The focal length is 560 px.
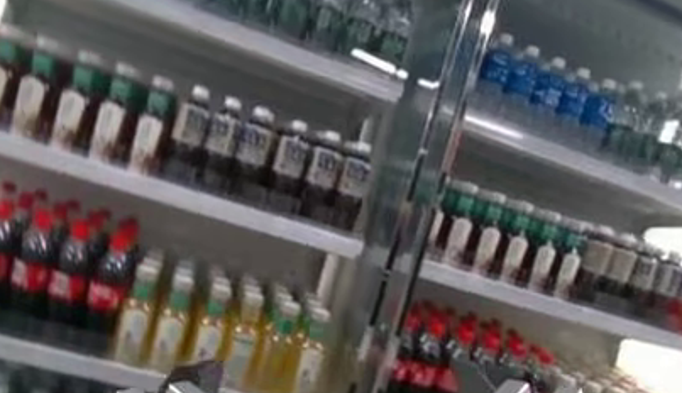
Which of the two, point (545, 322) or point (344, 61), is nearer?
point (344, 61)

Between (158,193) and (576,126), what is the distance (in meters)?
0.978

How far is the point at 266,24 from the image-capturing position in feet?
3.908

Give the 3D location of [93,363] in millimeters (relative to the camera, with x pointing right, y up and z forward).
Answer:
(-462, -310, 995)

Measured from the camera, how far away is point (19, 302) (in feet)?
3.237

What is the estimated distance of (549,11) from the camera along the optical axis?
1.553 metres

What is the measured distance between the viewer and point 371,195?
3.945ft

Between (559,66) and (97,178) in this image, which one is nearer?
(97,178)

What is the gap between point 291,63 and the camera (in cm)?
118.4

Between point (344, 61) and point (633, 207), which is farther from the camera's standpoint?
point (633, 207)

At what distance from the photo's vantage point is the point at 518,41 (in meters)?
1.627

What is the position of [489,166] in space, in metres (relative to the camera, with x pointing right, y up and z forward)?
(0.378, 0.073, 1.458)

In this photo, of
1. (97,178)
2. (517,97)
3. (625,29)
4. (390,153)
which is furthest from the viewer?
(625,29)

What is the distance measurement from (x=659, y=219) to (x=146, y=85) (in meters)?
1.449

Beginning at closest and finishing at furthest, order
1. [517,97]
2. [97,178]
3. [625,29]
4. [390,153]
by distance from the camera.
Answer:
[97,178], [390,153], [517,97], [625,29]

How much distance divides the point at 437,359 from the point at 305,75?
681 millimetres

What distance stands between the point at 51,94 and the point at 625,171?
4.126ft

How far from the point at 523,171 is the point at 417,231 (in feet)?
1.709

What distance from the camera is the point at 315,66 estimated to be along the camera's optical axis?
46.85 inches

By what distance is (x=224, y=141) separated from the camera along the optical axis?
1.118 m

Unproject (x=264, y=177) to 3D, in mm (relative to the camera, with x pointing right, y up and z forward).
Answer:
(-160, 39, 1165)

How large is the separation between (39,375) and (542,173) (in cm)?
128.0

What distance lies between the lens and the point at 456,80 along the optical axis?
3.587 ft
